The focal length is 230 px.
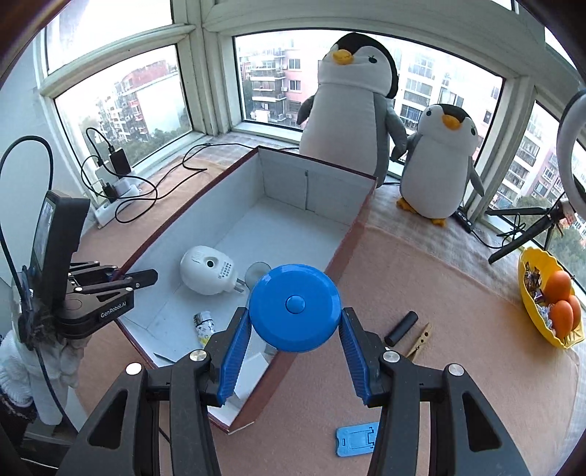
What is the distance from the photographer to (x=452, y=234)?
34.9 centimetres

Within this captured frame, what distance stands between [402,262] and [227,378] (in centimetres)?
30.6

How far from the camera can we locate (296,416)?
19.6 centimetres

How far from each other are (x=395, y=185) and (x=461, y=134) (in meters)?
0.204

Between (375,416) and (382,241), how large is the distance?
25.3cm

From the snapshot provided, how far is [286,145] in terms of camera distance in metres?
0.528

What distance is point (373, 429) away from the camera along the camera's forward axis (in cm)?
17.7

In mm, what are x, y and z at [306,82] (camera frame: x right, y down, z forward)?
(30, -412, 426)

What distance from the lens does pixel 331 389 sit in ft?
0.703

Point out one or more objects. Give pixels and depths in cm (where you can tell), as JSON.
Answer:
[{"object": "black cylinder", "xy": [401, 326], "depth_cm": 24.0}, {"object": "blue round case", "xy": [295, 307], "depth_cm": 11.3}, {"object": "bench", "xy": [458, 348], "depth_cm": 22.7}, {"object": "box", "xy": [348, 247]}]

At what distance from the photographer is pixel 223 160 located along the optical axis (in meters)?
0.496

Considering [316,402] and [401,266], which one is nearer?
[316,402]

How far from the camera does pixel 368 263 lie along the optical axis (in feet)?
1.026

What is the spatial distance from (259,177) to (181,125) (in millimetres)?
425

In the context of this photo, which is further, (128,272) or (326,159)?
(326,159)

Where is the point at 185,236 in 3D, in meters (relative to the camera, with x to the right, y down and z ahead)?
(-0.139, -0.023, 0.265)

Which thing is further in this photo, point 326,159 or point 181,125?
point 181,125

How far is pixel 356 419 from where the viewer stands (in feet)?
0.626
